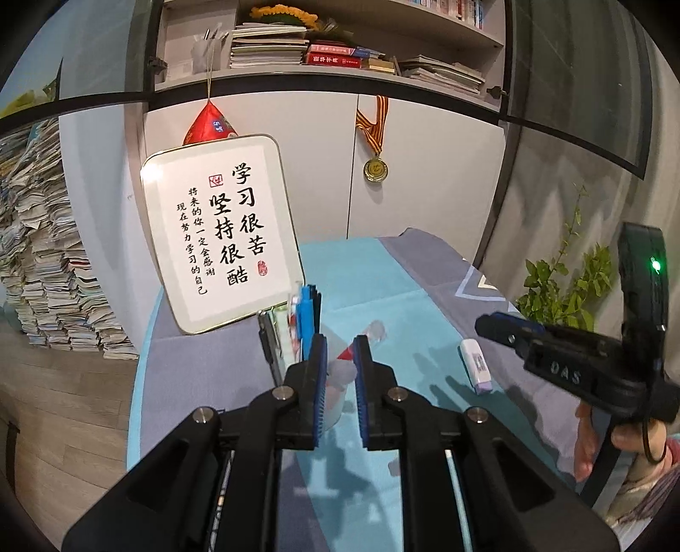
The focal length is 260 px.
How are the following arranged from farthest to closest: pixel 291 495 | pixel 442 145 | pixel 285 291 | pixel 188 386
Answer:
pixel 442 145
pixel 285 291
pixel 188 386
pixel 291 495

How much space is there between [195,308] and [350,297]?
0.729ft

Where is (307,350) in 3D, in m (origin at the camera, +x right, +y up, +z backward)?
(-0.027, -0.057, -0.196)

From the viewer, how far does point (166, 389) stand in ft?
0.754

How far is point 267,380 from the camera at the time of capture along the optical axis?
10.48 inches

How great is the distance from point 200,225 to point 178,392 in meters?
0.204

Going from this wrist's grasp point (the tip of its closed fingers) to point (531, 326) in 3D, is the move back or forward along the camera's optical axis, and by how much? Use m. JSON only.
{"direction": "forward", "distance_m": 0.023}

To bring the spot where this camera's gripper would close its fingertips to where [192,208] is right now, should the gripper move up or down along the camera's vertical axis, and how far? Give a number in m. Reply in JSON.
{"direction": "up", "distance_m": 0.121}

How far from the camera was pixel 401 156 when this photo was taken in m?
0.637

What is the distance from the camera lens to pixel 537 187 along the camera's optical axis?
66.5cm

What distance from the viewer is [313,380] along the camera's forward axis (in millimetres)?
88

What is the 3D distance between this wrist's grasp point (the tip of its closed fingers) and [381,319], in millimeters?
235

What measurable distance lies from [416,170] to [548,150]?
0.491 metres

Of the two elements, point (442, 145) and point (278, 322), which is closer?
point (278, 322)

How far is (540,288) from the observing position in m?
0.542

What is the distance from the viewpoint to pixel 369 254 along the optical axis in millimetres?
495

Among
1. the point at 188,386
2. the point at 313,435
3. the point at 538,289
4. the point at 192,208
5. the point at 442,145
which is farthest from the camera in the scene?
the point at 442,145

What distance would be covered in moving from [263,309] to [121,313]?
0.645 meters

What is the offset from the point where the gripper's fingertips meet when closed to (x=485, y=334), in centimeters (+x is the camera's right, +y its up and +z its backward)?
(11.3, -1.1, -4.9)

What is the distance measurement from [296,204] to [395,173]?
27.9cm

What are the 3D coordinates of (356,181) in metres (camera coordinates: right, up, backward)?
(0.039, 0.252, -0.653)

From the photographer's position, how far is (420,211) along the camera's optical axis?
2.487 feet

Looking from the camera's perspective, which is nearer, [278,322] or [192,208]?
[278,322]

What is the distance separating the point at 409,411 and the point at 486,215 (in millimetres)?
968

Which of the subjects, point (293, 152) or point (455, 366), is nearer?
point (455, 366)

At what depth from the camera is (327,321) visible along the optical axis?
1.141ft

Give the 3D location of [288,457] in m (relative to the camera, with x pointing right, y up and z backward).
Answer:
(-0.049, -0.168, -0.197)
